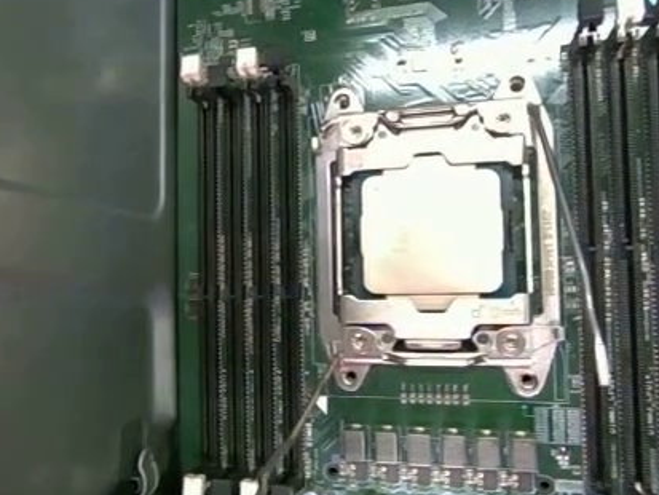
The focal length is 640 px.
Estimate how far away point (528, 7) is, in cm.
20.1
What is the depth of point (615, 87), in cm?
18.9
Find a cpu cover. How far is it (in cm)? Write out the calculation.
Location: (433, 141)
Endpoints: (434, 108), (440, 366)
Span in the image = √((440 − 434)² + (366 − 108)²) = 258 px
Physical span ≈ 8.3 cm
Depth = focal length × physical span / span in the image = 640 × 8.3 / 258 = 20.6 cm
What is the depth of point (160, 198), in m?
0.229
